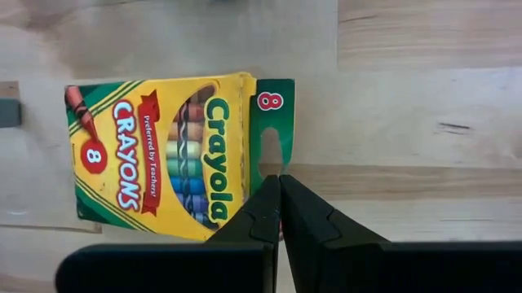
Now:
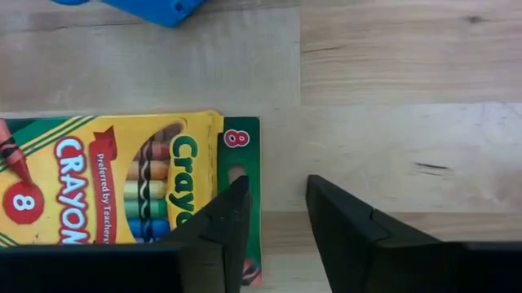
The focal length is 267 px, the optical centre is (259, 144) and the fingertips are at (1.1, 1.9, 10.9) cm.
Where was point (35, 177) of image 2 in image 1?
[100, 135]
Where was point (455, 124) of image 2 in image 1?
[480, 88]
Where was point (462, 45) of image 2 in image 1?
[488, 13]
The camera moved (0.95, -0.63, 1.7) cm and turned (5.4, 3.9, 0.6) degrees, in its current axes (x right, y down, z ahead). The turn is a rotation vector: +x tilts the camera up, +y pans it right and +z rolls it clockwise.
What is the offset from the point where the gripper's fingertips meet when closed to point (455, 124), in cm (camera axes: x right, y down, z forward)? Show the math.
In image 1: (480, 88)
Lens distortion: small, but the point shifts too little to triangulate reliably
Depth by eye ≈ 10.4 cm
Right of the camera = (x − centre x) × depth / focal length = (455 − 259) × 10.4 / 267 = 7.6 cm
Down from the camera = (y − centre y) × depth / focal length = (124 − 144) × 10.4 / 267 = -0.8 cm
Offset = (right, down, depth) − fingertips = (7.6, -0.8, 10.4) − (1.1, 1.9, 10.9) = (6.5, -2.7, -0.5) cm
Would closing now pinch that exact spot? no
